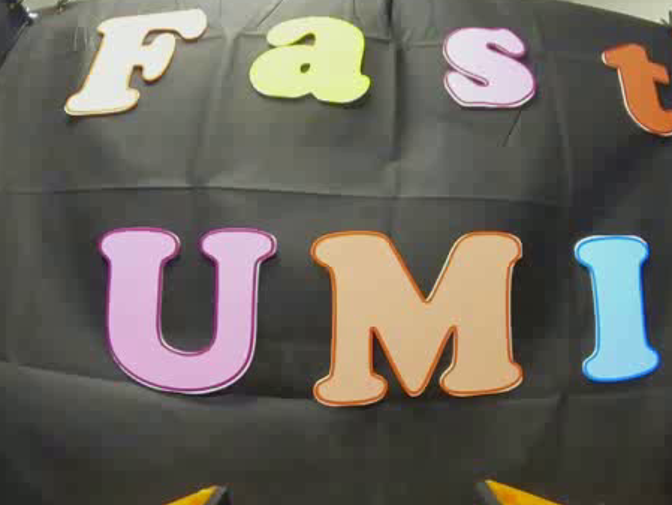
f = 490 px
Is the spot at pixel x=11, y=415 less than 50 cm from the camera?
No
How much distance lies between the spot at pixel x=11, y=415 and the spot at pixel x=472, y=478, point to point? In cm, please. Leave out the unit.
77.2
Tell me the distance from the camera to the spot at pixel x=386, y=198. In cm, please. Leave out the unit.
74.0
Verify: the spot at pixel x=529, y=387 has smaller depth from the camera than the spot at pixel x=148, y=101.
Yes
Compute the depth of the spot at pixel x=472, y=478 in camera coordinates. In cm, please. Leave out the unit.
63.2
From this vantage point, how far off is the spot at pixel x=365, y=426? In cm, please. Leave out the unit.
65.1
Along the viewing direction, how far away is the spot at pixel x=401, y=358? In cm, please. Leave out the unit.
67.1
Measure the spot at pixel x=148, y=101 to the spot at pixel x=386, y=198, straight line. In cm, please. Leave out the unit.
50.1
